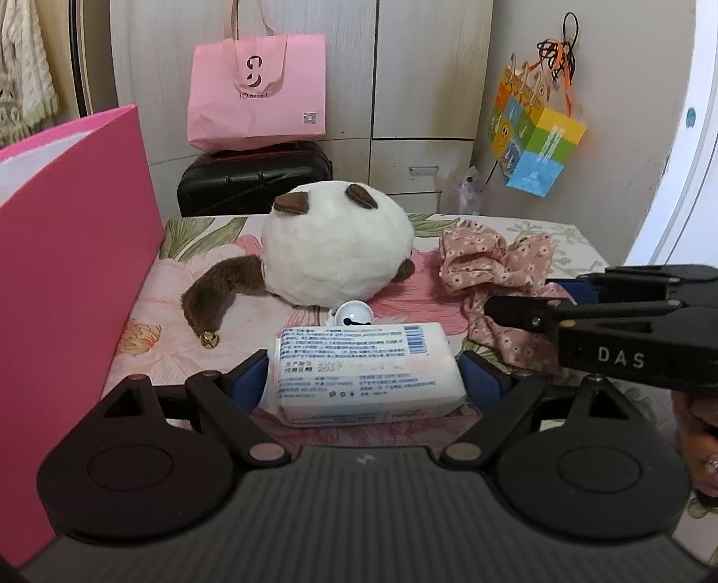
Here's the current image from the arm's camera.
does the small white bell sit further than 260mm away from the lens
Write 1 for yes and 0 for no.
0
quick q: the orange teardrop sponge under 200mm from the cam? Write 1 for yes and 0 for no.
I don't see any orange teardrop sponge in this image.
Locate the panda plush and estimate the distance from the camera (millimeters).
(x=337, y=251), 155mm
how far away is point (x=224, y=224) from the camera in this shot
248mm
